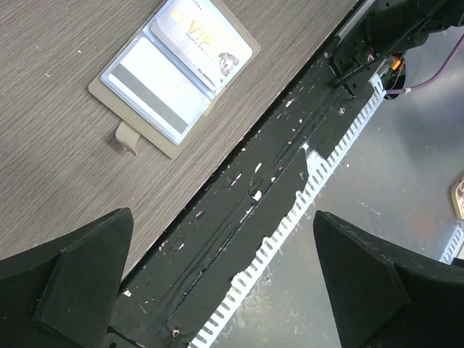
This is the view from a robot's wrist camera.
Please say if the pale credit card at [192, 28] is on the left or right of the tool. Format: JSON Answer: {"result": "left"}
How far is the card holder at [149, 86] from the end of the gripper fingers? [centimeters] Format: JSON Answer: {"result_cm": 19.2}
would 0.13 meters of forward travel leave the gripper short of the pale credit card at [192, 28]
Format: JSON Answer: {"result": true}
